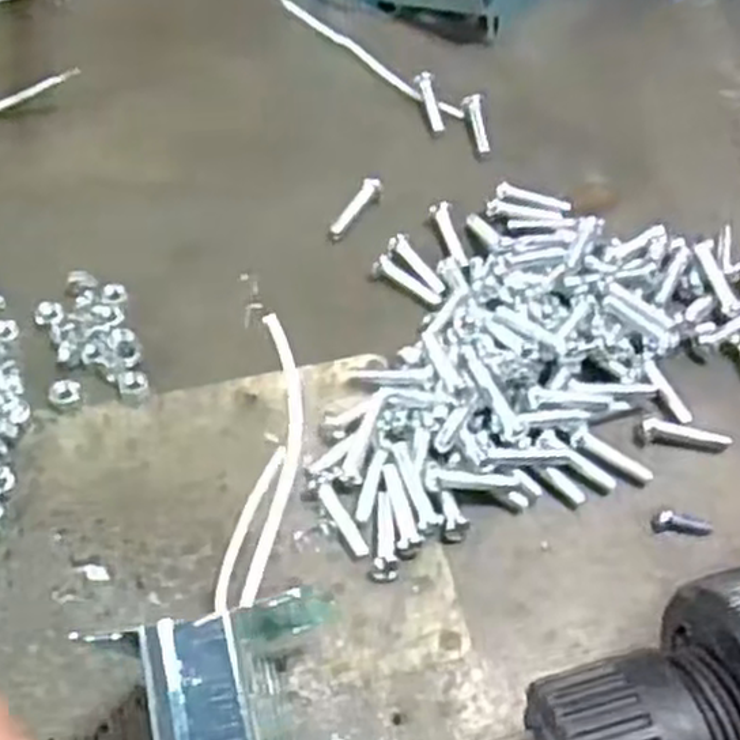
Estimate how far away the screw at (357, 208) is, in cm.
30.4
